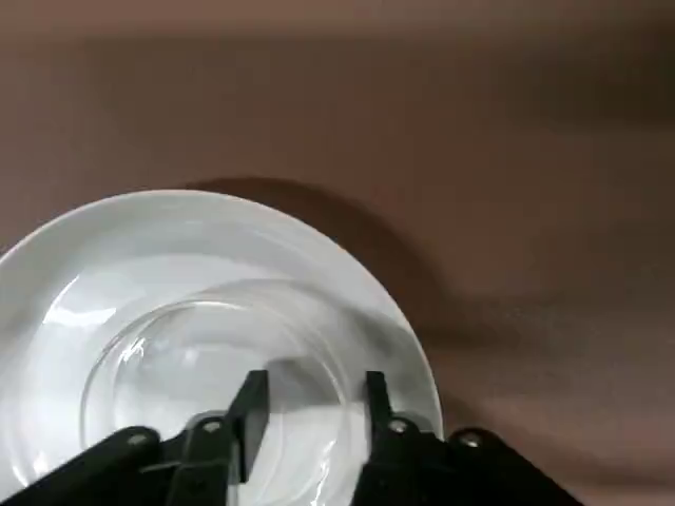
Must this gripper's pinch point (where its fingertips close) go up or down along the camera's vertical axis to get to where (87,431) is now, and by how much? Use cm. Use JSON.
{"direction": "down", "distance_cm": 1.8}

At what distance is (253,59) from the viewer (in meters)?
0.152

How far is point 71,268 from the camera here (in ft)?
0.490

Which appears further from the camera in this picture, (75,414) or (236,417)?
(75,414)

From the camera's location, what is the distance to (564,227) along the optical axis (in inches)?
6.05

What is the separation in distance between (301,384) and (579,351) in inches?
4.29

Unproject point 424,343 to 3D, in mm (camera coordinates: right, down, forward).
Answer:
(33, 33, 161)

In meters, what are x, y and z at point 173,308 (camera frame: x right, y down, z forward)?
(-0.063, 0.019, 0.155)

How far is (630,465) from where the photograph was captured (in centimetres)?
16.2

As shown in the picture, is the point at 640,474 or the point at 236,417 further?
the point at 640,474

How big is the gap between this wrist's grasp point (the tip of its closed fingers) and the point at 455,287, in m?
0.066

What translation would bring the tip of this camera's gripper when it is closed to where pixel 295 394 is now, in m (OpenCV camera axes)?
(-0.009, 0.002, 0.002)

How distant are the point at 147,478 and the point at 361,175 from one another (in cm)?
11.6

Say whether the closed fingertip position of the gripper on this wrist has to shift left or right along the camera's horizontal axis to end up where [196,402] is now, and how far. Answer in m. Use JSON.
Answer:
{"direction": "left", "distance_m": 0.048}

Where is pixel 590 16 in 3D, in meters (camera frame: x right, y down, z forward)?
(0.090, -0.087, 0.146)

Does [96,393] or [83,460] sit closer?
[83,460]

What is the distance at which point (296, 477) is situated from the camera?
0.161m

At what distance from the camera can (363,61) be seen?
0.493 feet

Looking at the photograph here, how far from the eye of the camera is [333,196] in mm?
156

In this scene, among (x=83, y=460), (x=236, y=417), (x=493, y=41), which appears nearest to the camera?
(x=83, y=460)

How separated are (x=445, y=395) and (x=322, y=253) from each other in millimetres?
77

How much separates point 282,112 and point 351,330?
8.5 cm

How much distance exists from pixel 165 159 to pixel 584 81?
15.9cm

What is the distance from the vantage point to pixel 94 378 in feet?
0.525

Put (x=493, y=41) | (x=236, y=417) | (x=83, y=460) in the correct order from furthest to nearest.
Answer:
(x=493, y=41) > (x=236, y=417) > (x=83, y=460)

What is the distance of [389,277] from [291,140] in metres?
0.064

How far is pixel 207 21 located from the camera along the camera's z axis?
0.151m
